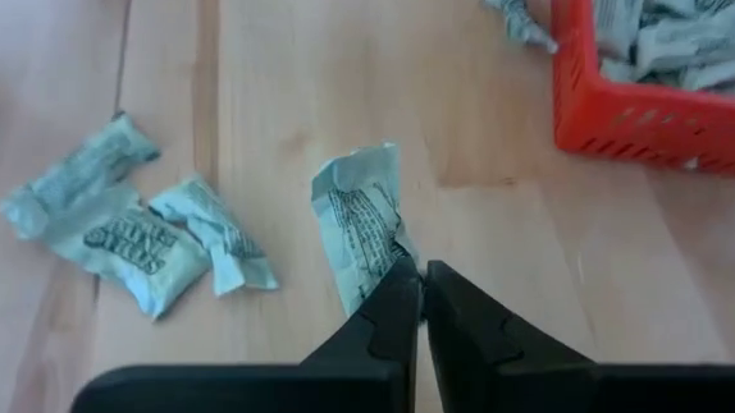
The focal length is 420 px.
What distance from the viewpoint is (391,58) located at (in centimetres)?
19.7

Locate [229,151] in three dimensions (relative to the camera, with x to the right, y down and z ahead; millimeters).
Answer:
(-58, -23, 177)

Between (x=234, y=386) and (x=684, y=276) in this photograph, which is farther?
(x=684, y=276)

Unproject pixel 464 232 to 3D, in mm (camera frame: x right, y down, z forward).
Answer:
(38, 10, 162)

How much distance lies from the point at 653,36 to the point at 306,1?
0.16 meters

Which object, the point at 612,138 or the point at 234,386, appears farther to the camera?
the point at 612,138

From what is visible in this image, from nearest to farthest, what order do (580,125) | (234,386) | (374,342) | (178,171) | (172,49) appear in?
(234,386)
(374,342)
(580,125)
(178,171)
(172,49)

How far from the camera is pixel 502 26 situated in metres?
0.20

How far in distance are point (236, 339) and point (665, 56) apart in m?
0.19

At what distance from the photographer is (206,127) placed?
182mm

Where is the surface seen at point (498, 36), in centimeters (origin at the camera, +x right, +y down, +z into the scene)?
(6.5, -8.4, 20.2)

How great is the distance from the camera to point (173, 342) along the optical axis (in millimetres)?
146

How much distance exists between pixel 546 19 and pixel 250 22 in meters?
0.15

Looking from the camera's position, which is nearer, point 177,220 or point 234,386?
point 234,386

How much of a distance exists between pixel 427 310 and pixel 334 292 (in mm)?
65

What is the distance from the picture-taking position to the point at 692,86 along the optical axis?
0.14 meters

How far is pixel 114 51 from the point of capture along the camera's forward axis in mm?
200

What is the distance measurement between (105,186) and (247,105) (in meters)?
0.07

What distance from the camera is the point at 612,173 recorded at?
0.17 m

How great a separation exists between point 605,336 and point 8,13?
30.5cm

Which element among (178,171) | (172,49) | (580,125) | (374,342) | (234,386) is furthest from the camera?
(172,49)

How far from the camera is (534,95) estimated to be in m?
0.19

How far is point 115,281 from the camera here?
0.15 meters
